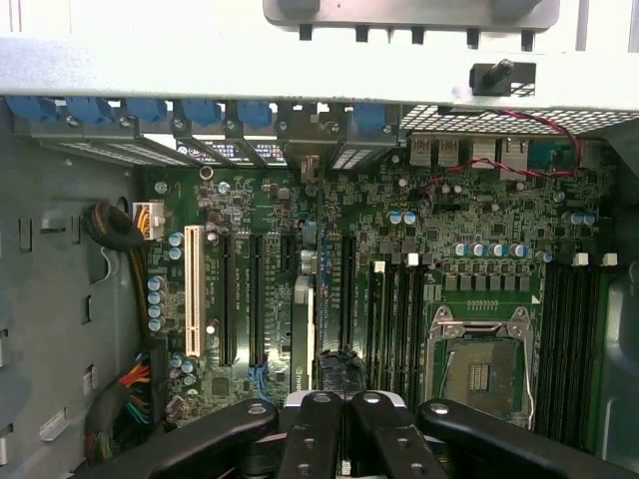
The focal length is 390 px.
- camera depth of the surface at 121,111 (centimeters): 14.9
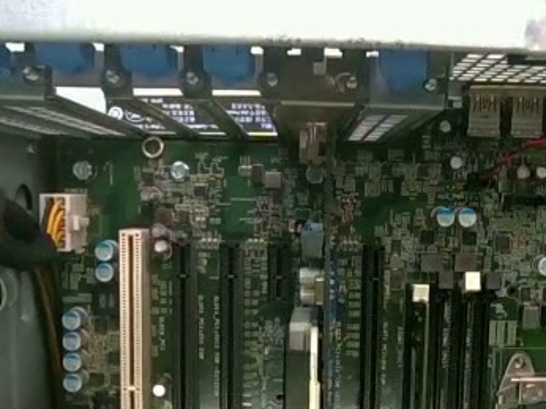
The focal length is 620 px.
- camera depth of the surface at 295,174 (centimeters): 27.2
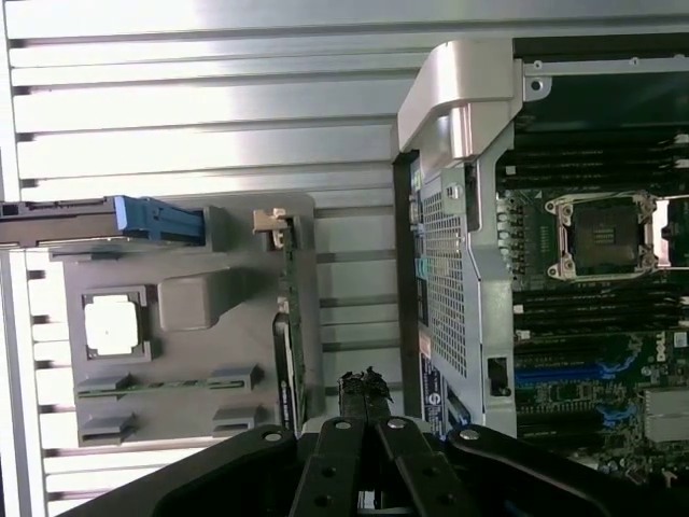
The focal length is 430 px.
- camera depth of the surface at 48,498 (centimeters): 38.0
